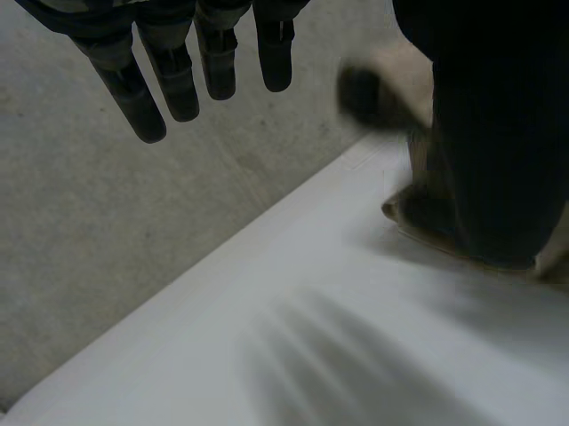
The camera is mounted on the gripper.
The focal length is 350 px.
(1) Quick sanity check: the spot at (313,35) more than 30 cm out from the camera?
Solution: yes
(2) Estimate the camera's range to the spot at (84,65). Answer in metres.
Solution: Roughly 0.580 m.
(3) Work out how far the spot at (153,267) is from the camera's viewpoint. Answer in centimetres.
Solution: The depth is 65.4 cm.
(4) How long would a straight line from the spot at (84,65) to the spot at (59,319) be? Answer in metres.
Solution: Approximately 0.441 m.
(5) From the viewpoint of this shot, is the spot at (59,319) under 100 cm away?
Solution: yes
